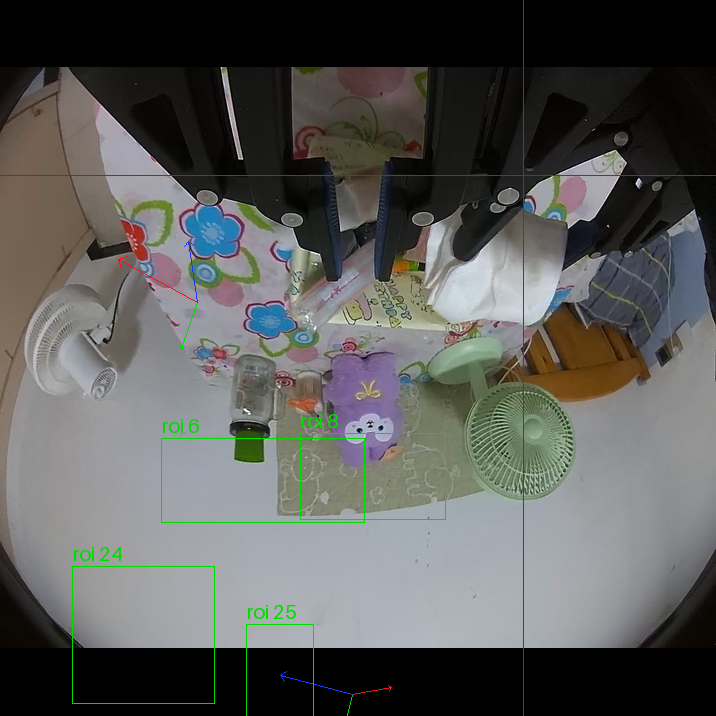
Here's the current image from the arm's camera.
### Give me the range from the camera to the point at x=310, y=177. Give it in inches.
2.6 inches or so.

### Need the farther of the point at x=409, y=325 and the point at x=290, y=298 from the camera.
Farther: the point at x=409, y=325

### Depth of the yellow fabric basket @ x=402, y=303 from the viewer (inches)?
Close to 11.6 inches.

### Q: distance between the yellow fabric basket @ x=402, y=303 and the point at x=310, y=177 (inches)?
It's about 9.3 inches.

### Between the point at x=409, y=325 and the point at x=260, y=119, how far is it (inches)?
Straight line: 10.1 inches.

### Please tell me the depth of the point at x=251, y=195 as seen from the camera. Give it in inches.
Close to 2.7 inches.

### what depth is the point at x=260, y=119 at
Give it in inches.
It's about 1.6 inches away.

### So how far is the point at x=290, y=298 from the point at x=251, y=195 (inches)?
roughly 6.8 inches

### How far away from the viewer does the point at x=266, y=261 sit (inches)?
The depth is 12.3 inches.

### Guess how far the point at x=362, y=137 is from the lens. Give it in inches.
It's about 7.9 inches away.

